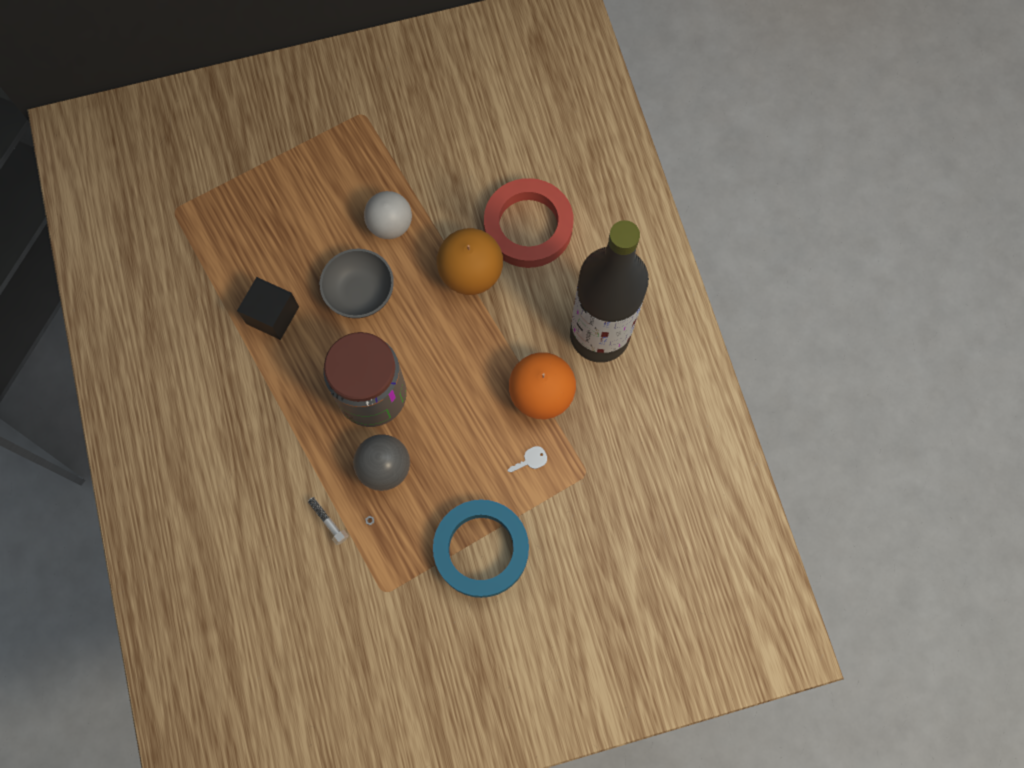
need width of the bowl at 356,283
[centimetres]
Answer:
A gripper closing on the bowl at 356,283 needs an opening of about 9 cm.
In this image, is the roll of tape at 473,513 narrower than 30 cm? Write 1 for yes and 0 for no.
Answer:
1
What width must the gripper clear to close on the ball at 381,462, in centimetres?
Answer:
The width of the ball at 381,462 is 6 cm.
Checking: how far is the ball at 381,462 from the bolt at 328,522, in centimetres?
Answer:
A string stretched from the ball at 381,462 to the bolt at 328,522 would measure 11 cm.
